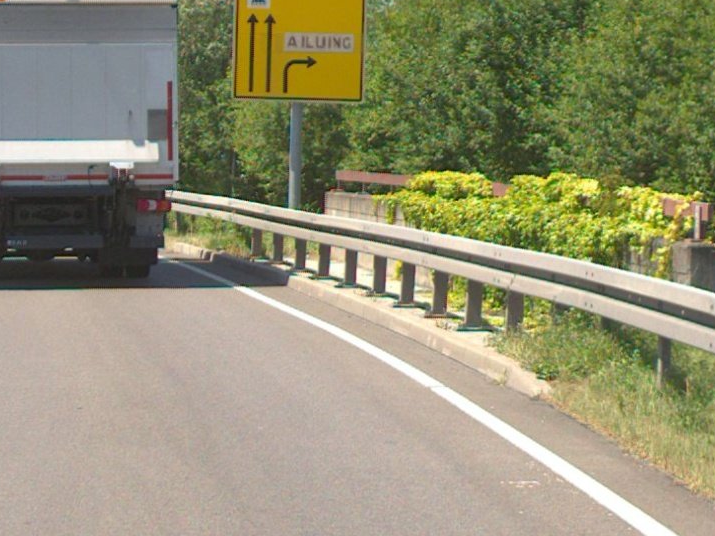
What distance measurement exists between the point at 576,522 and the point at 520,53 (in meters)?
52.1

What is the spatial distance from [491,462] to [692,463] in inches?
37.0

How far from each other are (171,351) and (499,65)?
140 ft

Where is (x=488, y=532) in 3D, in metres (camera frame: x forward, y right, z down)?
(13.14, 0.50, 1.00)

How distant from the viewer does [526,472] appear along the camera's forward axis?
1558 centimetres

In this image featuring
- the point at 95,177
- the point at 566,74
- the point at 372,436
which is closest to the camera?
the point at 372,436

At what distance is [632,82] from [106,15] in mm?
26104

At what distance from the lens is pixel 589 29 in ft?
211

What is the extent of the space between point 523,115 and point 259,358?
42.2 m

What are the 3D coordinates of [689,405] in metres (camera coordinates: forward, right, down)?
(18.28, 1.76, 0.72)

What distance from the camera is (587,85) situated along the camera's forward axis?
210 feet

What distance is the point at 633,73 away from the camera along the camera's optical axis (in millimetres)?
58910

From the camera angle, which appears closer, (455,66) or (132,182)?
(132,182)

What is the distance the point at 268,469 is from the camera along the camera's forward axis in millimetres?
15626

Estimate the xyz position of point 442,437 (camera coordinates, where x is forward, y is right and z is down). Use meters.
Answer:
(17.30, 0.43, 0.85)

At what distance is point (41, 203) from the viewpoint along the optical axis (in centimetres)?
3419

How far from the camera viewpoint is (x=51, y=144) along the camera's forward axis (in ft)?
111

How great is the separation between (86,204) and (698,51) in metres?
25.0

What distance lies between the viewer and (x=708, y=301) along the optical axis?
18.9m

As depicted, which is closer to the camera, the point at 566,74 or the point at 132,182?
the point at 132,182

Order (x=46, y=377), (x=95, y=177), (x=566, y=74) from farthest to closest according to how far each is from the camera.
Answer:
(x=566, y=74) > (x=95, y=177) > (x=46, y=377)

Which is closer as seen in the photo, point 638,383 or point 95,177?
point 638,383

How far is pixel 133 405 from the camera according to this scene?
18.9m
